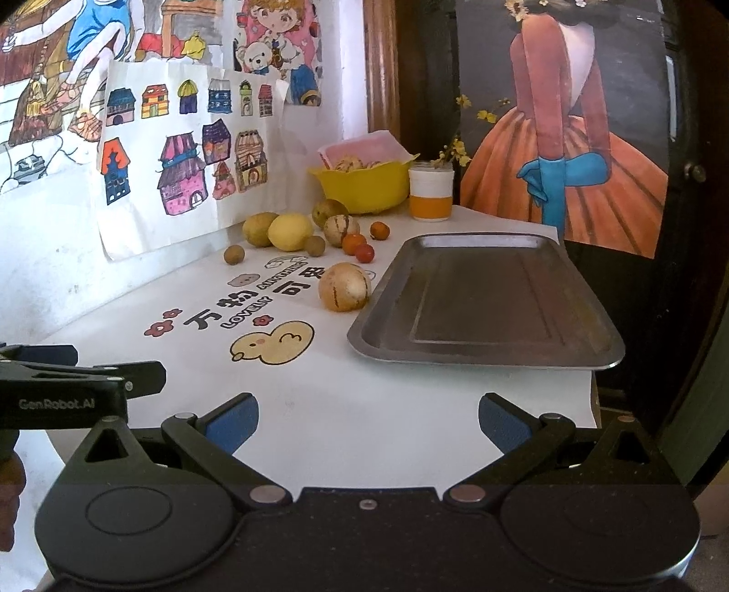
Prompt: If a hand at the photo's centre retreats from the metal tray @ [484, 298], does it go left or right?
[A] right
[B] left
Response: [B]

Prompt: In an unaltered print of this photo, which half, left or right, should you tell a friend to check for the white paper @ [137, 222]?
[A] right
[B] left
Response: [B]

